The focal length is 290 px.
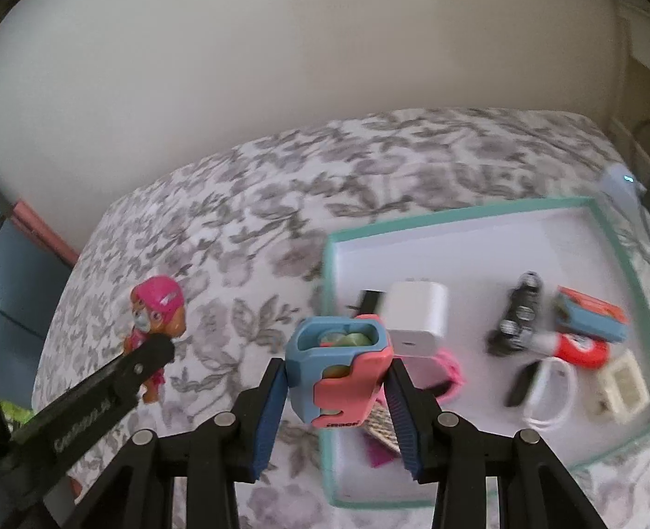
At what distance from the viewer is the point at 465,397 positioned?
6.93 inches

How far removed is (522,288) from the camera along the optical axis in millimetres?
181

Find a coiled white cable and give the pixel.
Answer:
(552, 393)

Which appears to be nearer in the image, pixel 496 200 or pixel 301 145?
pixel 496 200

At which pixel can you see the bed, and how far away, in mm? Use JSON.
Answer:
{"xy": [281, 187], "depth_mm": 393}

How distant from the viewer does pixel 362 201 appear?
12.56 inches

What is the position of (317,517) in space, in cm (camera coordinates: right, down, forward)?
(-0.7, 19.4, 15.6)

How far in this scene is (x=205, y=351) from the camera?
280mm

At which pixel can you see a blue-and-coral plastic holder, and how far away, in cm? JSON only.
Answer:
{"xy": [339, 372], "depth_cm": 10.5}

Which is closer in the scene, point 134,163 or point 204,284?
point 204,284

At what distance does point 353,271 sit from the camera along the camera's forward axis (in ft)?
0.889

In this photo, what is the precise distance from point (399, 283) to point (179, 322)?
0.461 ft

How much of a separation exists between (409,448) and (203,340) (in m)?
0.273

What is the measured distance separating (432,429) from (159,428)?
309 millimetres

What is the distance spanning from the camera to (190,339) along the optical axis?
0.975 ft

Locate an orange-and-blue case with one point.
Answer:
[591,319]

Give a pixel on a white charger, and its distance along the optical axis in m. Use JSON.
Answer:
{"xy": [418, 316], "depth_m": 0.157}

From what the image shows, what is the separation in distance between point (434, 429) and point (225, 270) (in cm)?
31.2

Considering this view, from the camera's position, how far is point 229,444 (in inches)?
2.65

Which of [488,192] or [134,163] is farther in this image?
[134,163]

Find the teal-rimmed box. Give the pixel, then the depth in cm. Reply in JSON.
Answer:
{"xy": [462, 217], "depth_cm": 24.2}

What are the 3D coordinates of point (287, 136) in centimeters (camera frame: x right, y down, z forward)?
(-6.9, -23.4, 48.1)

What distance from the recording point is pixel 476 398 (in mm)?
172
